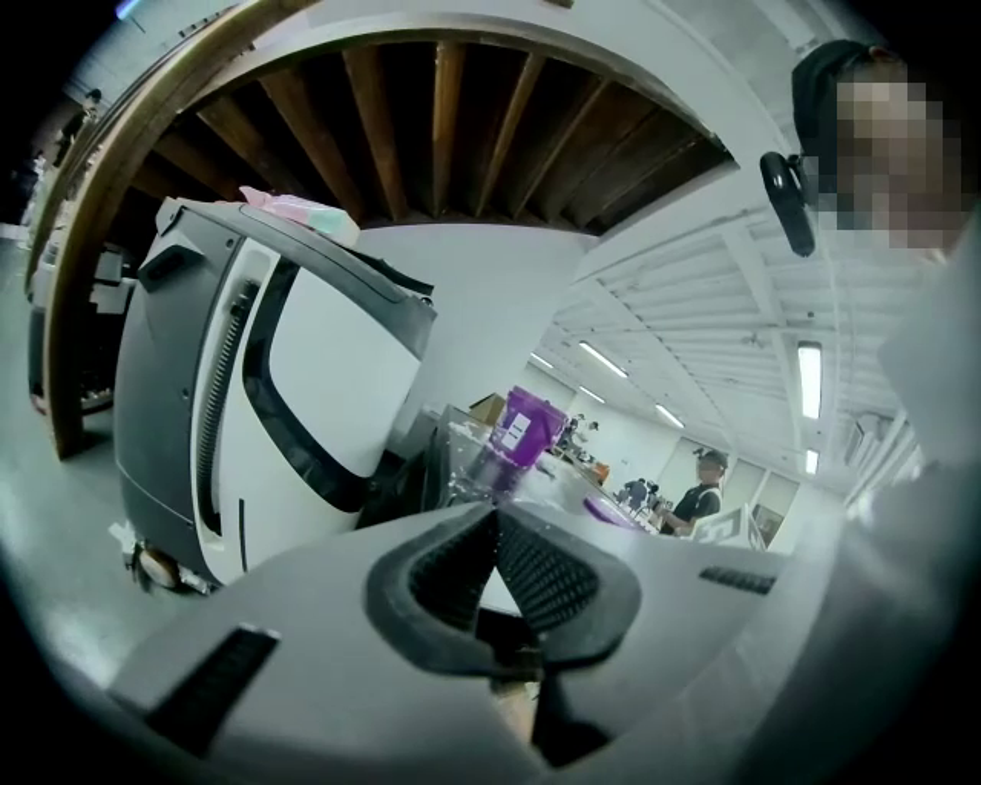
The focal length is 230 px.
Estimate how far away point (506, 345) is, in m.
1.74
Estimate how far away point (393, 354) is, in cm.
38.9
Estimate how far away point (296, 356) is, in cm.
29.1
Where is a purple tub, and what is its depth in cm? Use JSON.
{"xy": [529, 426], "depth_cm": 52.4}
